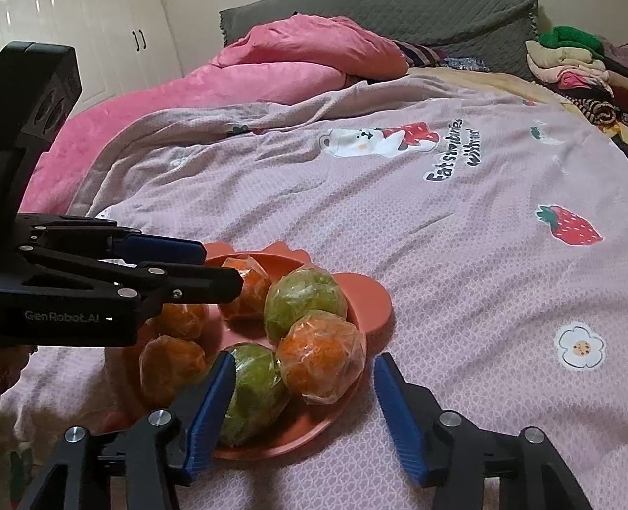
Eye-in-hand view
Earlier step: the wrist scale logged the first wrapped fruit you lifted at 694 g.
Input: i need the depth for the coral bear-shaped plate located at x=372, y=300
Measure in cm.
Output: About 16.2 cm.
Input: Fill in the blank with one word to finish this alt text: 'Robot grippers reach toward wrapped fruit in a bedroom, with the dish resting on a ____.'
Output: Bed
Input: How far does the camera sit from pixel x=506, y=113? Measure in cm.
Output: About 47.3 cm.
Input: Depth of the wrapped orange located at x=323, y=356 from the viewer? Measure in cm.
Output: About 11.6 cm.
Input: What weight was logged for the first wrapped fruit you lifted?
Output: 694 g
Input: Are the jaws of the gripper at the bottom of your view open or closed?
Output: The jaws at the bottom of the view are open.
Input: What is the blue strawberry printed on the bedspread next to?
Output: The printed strawberry is red, not blue.
